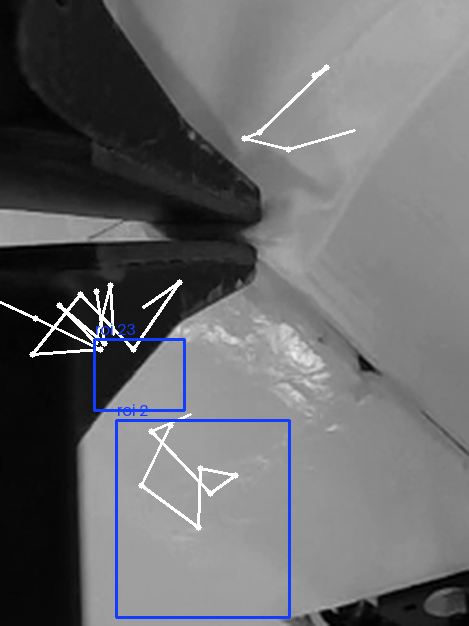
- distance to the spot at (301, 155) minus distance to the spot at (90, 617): -226mm
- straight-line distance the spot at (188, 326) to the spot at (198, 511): 111mm
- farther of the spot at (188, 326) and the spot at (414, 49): the spot at (188, 326)
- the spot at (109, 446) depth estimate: 314mm
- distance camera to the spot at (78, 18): 80mm
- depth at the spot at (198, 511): 349mm
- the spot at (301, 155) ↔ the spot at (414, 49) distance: 35mm
